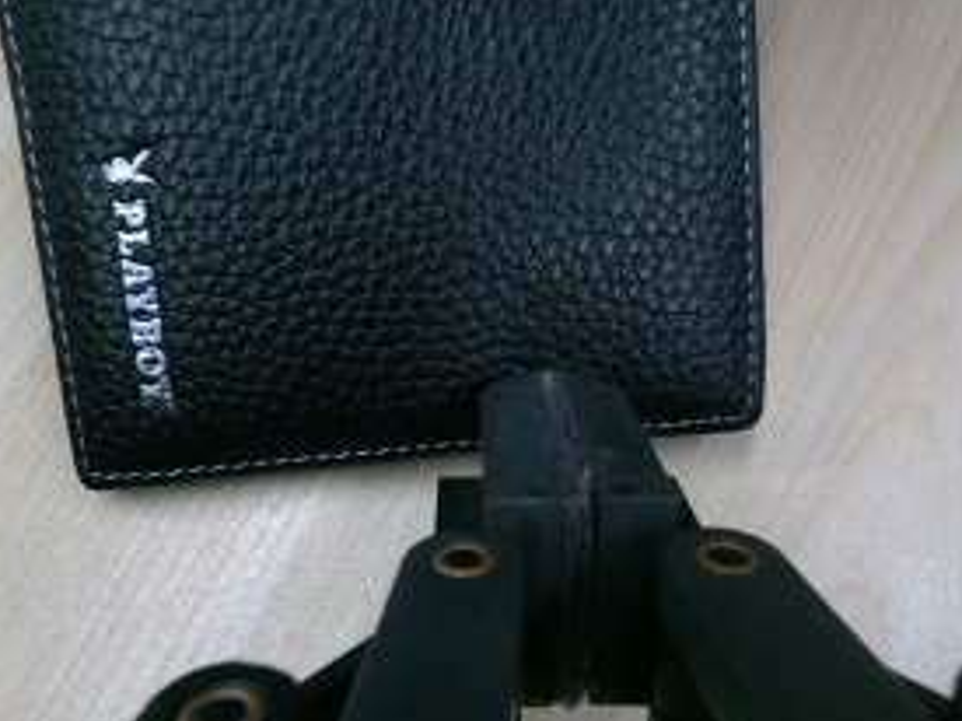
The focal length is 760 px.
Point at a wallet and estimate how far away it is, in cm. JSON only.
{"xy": [390, 169], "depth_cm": 10.8}
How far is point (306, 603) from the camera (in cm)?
10.9
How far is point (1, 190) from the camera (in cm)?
12.8
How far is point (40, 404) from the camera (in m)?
0.12
